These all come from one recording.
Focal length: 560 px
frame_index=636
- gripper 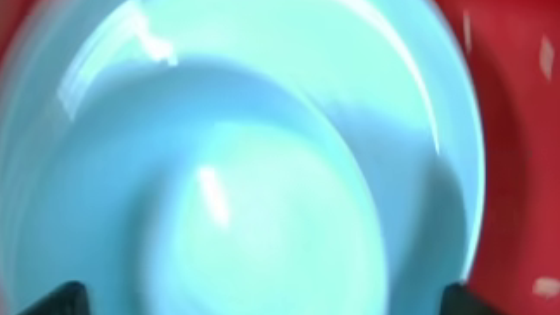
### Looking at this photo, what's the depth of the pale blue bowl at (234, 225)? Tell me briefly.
20.2 cm from the camera.

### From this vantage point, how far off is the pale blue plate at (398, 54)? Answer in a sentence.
I'd say 18.1 cm.

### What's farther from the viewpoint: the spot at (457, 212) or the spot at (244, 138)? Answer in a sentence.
The spot at (244, 138) is further.

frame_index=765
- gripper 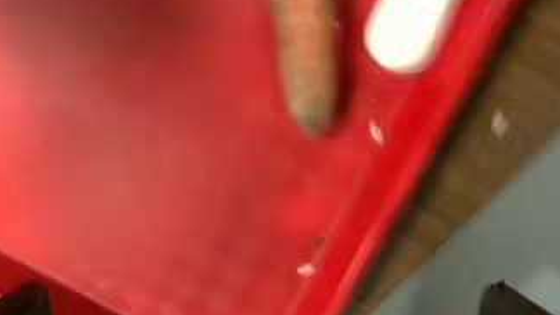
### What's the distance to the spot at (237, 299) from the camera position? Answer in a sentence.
It's about 24.6 cm away.

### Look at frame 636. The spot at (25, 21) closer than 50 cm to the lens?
yes

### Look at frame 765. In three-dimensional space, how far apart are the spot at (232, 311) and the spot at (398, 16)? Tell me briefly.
approx 14.5 cm

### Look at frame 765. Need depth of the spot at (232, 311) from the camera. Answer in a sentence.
Its depth is about 24.9 cm.

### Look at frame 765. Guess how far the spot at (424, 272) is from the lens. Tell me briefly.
Approximately 21.7 cm.

